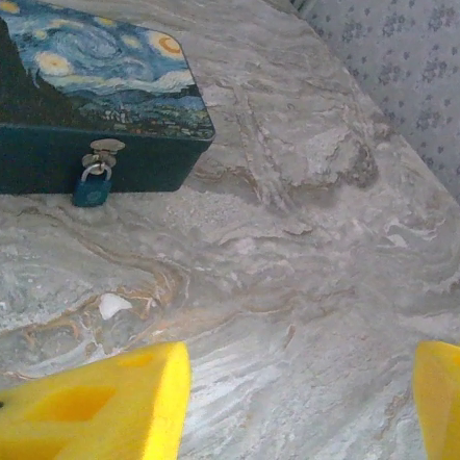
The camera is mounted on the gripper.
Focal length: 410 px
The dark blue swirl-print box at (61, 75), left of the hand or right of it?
Left
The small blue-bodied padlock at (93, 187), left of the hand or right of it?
Left
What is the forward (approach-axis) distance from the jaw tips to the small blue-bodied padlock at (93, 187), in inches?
Roughly 8.3 inches
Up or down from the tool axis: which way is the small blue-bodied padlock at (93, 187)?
Down
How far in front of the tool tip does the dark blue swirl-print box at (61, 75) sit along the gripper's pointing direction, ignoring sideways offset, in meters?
Roughly 0.224 meters
